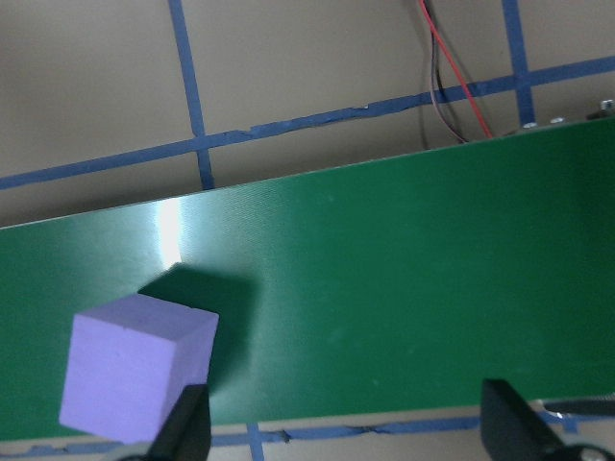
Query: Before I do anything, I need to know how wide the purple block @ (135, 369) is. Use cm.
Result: ~8.0 cm
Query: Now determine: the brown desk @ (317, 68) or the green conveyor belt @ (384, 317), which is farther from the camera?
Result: The brown desk
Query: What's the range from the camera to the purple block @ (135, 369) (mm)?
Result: ~237 mm
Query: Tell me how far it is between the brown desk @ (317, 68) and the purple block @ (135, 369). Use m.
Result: ~0.234 m
